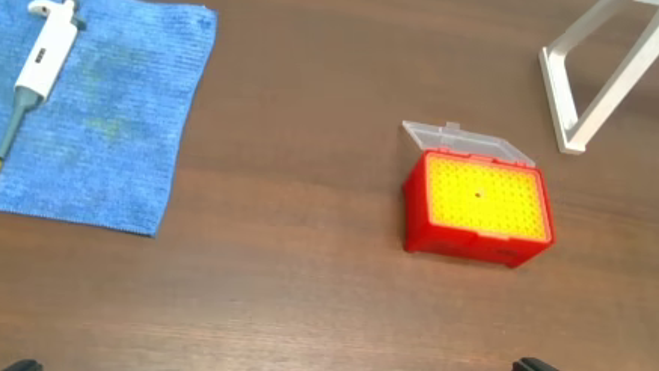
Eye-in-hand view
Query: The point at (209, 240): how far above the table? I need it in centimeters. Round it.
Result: about 0 cm
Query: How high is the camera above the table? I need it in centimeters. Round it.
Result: about 42 cm
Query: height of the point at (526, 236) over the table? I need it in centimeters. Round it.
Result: about 6 cm
